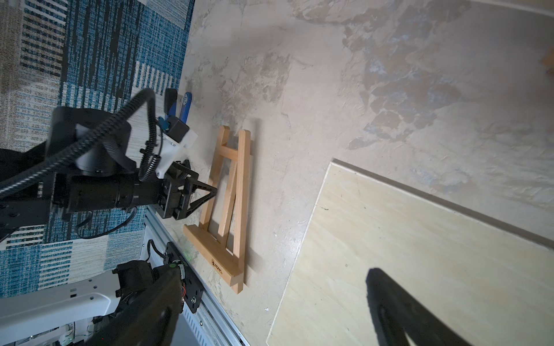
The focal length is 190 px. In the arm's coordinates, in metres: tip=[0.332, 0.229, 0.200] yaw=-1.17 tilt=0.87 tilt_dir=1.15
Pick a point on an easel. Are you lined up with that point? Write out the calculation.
Easel: pixel (228, 263)
Spot straight below the gripper: (369, 233)
Offset right in the image: about -0.239 m
Offset up in the image: about -0.072 m
Image right, in the arm's axes = (cos(yaw), sin(yaw)) = (cos(-1.17), sin(-1.17)) = (0.390, -0.921)
Image up, in the arm's axes = (-sin(yaw), cos(yaw)) = (0.921, 0.390)
Move = offset right * image right + offset up * image up = -0.239 * (0.390, -0.921) + (-0.072) * (0.921, 0.390) = (-0.160, 0.192) m
New position = tip + move = (0.332, 0.229) + (-0.160, 0.192) = (0.172, 0.421) m
Length of the move = sqrt((-0.160)^2 + 0.192^2) = 0.250 m
Lined up (within 0.02 m)? 0.250 >= 0.02, so no
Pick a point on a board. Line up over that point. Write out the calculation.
Board: pixel (462, 260)
Spot straight below the gripper: (369, 233)
Offset right in the image: about 0.080 m
Offset up in the image: about -0.014 m
Image right, in the arm's axes = (cos(yaw), sin(yaw)) = (cos(-1.17), sin(-1.17)) = (0.390, -0.921)
Image up, in the arm's axes = (-sin(yaw), cos(yaw)) = (0.921, 0.390)
Move = offset right * image right + offset up * image up = 0.080 * (0.390, -0.921) + (-0.014) * (0.921, 0.390) = (0.018, -0.079) m
New position = tip + move = (0.332, 0.229) + (0.018, -0.079) = (0.350, 0.150) m
Length of the move = sqrt(0.018^2 + (-0.079)^2) = 0.081 m
Lined up before the move (within 0.02 m)? 0.081 >= 0.02, so no
